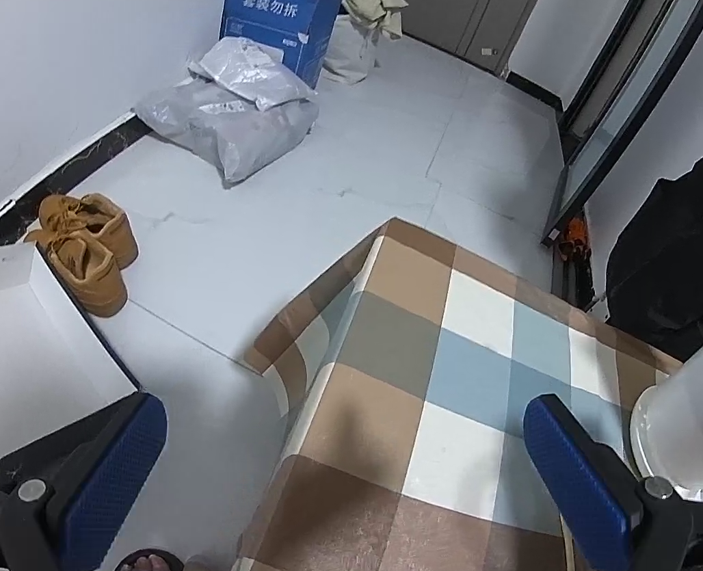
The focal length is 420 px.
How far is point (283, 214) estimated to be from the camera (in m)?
0.883

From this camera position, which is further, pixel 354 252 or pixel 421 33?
pixel 421 33

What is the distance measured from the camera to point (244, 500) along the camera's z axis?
0.518 meters

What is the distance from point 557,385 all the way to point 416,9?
7.542ft

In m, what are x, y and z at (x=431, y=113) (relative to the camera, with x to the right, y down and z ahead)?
(0.292, -0.625, 1.423)

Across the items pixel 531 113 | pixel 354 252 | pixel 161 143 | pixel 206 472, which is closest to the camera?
pixel 354 252

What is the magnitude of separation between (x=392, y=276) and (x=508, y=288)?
10.5cm

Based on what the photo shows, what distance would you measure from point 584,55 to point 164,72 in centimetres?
203.3

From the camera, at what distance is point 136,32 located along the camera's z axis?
702mm

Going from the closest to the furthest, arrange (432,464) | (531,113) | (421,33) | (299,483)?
(299,483)
(432,464)
(531,113)
(421,33)

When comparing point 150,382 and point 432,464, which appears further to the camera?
point 150,382

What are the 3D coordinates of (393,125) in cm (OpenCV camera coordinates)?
(13.6, -51.1, 127.7)

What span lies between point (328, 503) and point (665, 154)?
1.072 m

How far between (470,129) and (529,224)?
0.500m

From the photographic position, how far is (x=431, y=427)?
23.4 cm

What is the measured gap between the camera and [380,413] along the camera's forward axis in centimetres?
23.1

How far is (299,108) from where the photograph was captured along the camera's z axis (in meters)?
1.004

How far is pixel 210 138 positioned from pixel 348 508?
0.846 meters

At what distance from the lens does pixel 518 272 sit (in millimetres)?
992

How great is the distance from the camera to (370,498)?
0.198 m

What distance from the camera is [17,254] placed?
0.527 meters

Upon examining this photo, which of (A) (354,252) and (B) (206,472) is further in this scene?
(B) (206,472)

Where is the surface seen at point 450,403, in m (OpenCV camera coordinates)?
(0.061, 0.073, 0.248)
